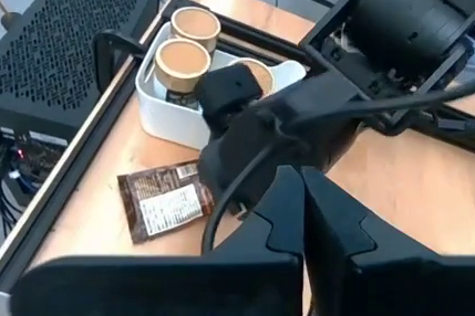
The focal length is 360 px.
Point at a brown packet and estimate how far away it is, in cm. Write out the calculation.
Position in the image: (166, 198)
Edge pixels: (158, 168), (174, 229)
Span in the image = √((174 - 158)² + (229 - 168)²) = 63 px
Real span ≈ 7.4 cm
Distance from the camera = focal length × real span / span in the image = 360 × 7.4 / 63 = 42.3 cm
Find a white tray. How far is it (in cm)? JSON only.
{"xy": [171, 122], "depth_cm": 41.3}
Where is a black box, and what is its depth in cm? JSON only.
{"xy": [29, 94], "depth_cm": 71.4}
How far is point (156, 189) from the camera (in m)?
0.41
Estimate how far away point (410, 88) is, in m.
0.22
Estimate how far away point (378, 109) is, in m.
0.18
